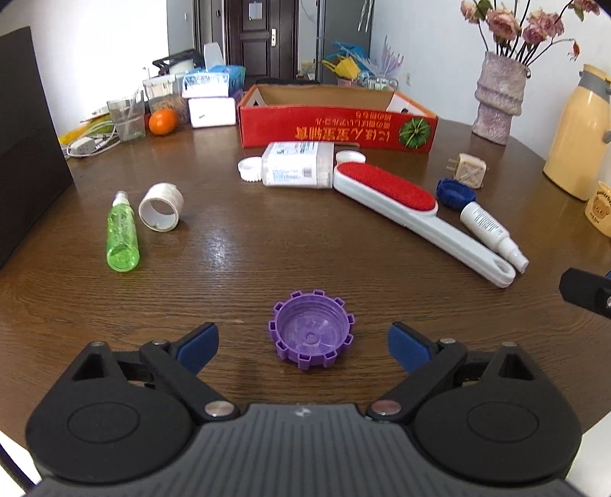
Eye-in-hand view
**Question:** Give the depth of the green bottle at (122, 233) relative to the camera. Round it. Tell me briefly.
**Answer:** 23 cm, roughly.

**Question:** Determine whether the purple cap at (310, 330) is positioned farther from the camera than the wooden bench at (237, 245). True or false?
**Answer:** false

**Question:** Tell me if the red cardboard box at (336, 130) is farther away than the white pill bottle at (298, 164). True or false?
**Answer:** true

**Question:** How much extra depth does pixel (240, 361) have over pixel (98, 349)? Round it. Tell me briefly.
**Answer:** Pixel (240, 361) is 10 cm farther back.

**Question:** Does the camera see pixel (225, 298) at a greater distance than pixel (186, 395)? True or false?
**Answer:** true

**Question:** From where this photo was taken, how far away is pixel (482, 129)? Round it. Tell me briefly.
**Answer:** About 59 cm.

**Question:** Pixel (325, 74) and pixel (338, 302): which is further from the camera? Tell me briefly.
**Answer:** Pixel (325, 74) is the farther one.

**Question:** What's the distance between the purple cap at (310, 330) and pixel (98, 349)? Round it. Tell me briefly.
**Answer:** Straight line: 14 cm.

